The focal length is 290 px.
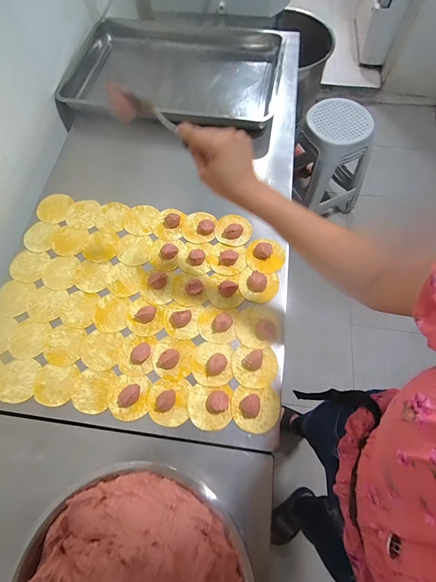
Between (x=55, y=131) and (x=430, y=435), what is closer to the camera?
(x=430, y=435)

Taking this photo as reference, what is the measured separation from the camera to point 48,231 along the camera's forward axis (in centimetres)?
65.7

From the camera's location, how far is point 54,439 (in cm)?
49.3

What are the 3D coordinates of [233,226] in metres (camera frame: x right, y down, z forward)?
(0.033, -0.139, 0.621)

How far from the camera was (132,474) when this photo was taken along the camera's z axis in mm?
374

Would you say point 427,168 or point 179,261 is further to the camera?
point 427,168

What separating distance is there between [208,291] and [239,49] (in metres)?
0.806

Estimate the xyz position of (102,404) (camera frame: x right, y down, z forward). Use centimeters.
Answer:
(-20.6, 20.2, 51.0)

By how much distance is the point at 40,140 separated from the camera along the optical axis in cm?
73.4

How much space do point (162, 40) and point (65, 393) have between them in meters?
1.112

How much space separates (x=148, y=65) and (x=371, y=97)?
5.233ft

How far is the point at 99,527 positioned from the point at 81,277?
438 millimetres

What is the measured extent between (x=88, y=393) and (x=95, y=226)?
36.6 centimetres

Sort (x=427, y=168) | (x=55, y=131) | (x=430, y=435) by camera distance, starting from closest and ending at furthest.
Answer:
(x=430, y=435), (x=55, y=131), (x=427, y=168)

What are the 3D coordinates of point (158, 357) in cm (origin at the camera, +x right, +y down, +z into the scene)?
(-11.2, 12.5, 54.1)

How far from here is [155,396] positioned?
1.682 feet

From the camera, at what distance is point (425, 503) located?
0.673 feet

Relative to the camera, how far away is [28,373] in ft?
1.757

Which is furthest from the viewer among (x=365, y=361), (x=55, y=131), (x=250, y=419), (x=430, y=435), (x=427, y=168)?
(x=427, y=168)

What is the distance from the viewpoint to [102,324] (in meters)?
0.569

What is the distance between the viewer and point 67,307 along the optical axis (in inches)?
23.05

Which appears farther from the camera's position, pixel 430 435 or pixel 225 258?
pixel 225 258

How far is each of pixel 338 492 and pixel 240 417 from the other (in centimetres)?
17.5
